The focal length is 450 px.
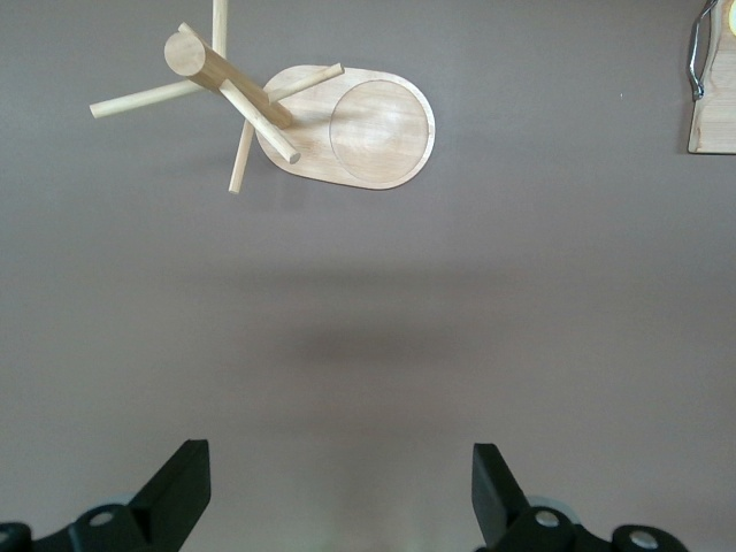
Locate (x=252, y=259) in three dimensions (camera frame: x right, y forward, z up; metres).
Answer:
(-0.154, 0.577, 0.028)

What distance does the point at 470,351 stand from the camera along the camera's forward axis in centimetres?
60.4

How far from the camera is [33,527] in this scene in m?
0.675

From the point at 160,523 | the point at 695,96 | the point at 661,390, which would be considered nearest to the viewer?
the point at 160,523

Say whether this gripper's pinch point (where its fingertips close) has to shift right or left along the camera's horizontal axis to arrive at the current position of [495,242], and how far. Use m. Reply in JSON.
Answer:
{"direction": "right", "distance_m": 0.168}

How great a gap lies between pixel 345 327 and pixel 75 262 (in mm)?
364

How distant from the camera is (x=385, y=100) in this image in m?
0.523

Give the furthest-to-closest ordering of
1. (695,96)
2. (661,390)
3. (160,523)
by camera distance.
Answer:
(661,390)
(695,96)
(160,523)

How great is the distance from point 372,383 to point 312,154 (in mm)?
313

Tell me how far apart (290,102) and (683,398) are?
2.160 feet

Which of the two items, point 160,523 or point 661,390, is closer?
point 160,523

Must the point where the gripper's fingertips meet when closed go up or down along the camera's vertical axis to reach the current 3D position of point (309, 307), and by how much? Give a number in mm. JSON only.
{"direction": "up", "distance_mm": 27}

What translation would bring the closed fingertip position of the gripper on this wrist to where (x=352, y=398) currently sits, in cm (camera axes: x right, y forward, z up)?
(-1.6, 45.8, -10.2)

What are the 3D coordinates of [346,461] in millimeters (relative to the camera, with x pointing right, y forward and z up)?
(-36, 646, -263)

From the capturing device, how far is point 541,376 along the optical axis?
2.006 ft

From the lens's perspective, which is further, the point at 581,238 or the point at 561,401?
the point at 561,401

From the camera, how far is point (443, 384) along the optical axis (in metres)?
0.616

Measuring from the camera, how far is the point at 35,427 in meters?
0.636

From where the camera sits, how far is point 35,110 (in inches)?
21.08

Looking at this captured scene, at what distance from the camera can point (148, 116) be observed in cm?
53.7

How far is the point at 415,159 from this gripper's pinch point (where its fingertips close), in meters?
0.434

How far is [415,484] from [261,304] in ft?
1.142

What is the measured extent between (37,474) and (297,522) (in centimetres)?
39.0

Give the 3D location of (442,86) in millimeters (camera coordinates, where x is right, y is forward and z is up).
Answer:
(84, 526, 230)

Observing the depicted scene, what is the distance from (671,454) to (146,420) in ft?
2.483

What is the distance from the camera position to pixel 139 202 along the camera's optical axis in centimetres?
56.1

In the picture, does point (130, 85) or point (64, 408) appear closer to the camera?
point (130, 85)
